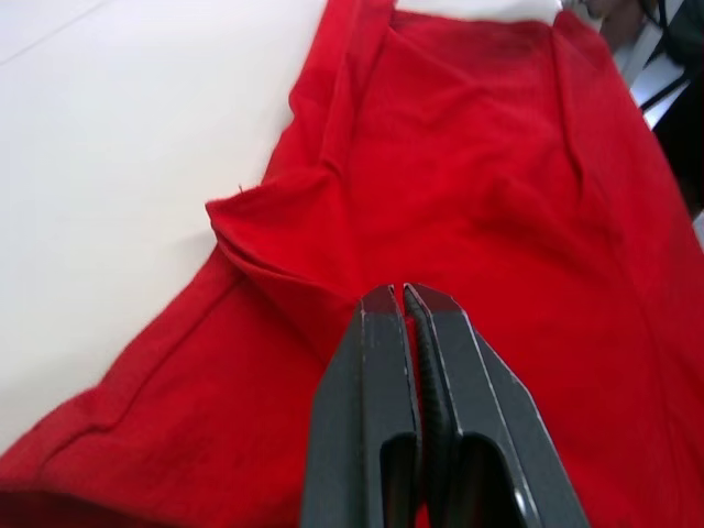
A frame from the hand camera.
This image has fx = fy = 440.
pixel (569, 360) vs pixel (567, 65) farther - Pixel (567, 65)
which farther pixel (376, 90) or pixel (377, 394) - Pixel (376, 90)
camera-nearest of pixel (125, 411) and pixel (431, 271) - Pixel (125, 411)
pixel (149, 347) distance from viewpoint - 15 centimeters
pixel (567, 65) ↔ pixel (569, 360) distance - 23 centimeters
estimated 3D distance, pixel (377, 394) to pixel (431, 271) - 12 centimeters
